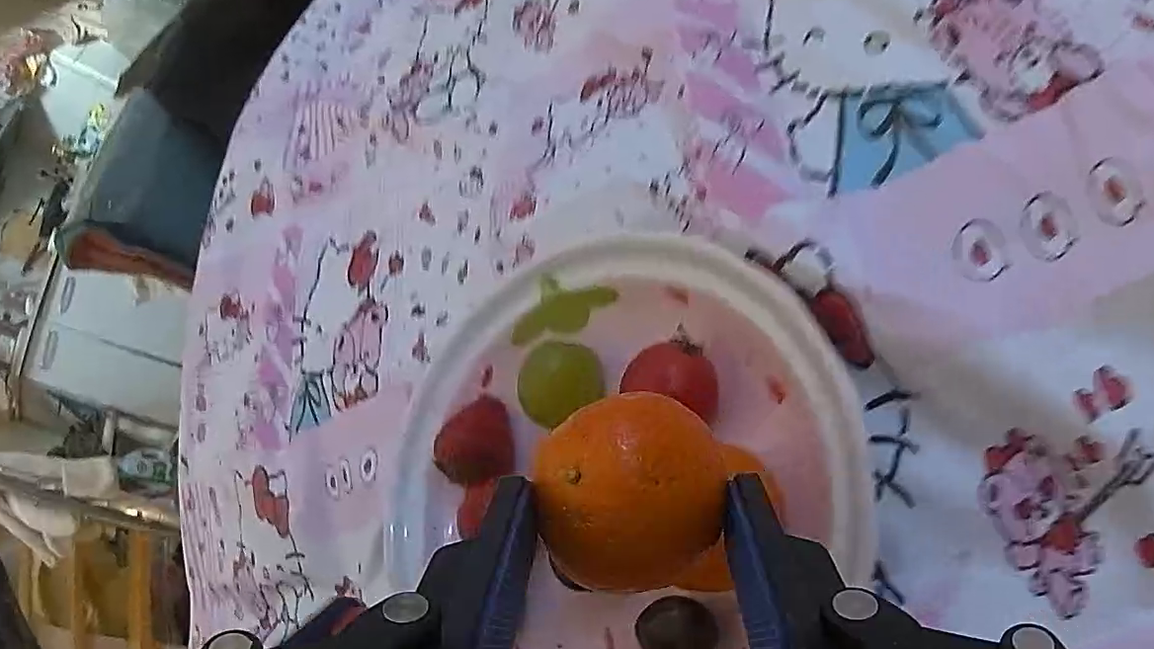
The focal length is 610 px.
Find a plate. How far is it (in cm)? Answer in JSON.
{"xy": [837, 431], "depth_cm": 15.6}
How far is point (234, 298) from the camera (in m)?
0.39
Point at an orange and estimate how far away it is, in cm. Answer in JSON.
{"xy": [628, 487], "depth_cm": 11.3}
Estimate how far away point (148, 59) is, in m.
0.48
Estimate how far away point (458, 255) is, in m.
0.28
